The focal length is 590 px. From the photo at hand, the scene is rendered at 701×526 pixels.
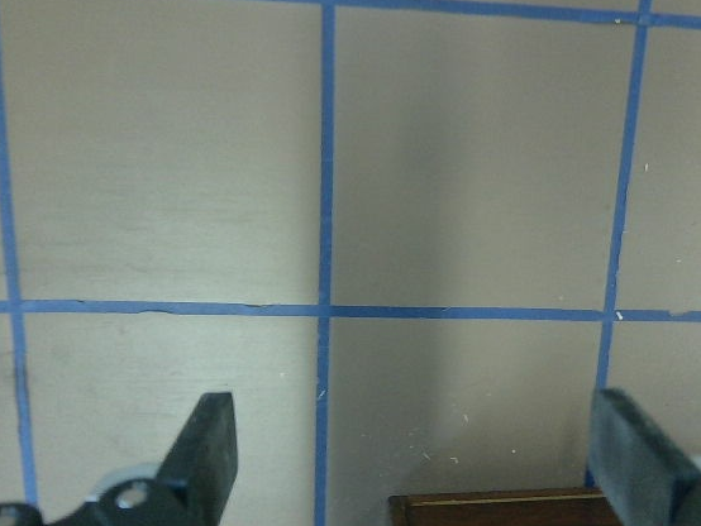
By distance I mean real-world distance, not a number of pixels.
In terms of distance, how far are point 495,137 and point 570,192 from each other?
7.7 centimetres

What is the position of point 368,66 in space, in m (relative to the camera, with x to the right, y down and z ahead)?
(0.014, -0.148, 0.443)

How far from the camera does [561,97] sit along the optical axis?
1.493ft

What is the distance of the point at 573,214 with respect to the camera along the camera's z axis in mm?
474

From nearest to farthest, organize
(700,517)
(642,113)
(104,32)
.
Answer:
(700,517) < (104,32) < (642,113)

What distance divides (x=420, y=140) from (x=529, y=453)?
0.285m

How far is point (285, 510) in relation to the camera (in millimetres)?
510

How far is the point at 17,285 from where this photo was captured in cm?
46.2

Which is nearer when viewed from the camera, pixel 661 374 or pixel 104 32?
pixel 104 32

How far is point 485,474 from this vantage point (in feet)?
1.686

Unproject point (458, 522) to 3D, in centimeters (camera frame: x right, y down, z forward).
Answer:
(8.7, 20.9, 47.7)

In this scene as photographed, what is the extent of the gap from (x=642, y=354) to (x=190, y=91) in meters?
0.426

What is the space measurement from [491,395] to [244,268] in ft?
0.760

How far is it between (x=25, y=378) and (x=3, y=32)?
0.262 metres

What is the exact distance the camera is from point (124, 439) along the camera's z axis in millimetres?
491

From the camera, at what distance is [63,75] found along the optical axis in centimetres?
43.4

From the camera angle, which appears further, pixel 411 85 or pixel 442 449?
pixel 442 449

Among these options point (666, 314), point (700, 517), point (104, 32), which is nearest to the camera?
point (700, 517)

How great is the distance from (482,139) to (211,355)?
0.275 metres

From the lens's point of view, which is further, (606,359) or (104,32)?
(606,359)

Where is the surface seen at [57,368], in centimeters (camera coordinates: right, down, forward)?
(-23.2, 8.3, 47.7)

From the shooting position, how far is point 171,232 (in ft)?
1.509

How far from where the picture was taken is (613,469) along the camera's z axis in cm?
12.8
